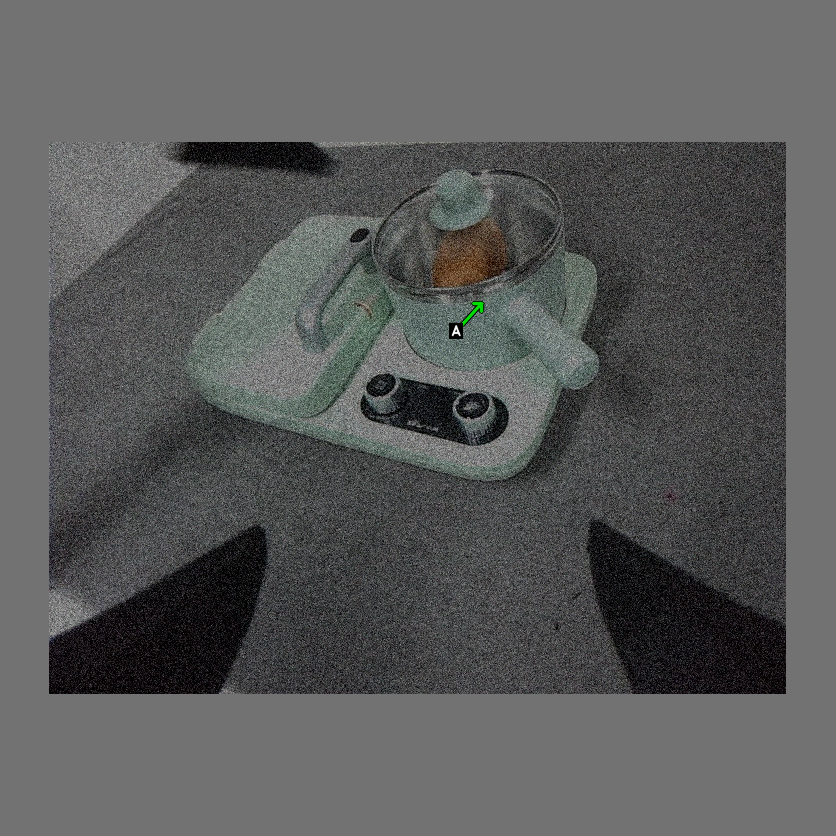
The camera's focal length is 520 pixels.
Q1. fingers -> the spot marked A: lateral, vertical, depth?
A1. 4.1 cm to the right; 1.0 cm up; 29.0 cm forward

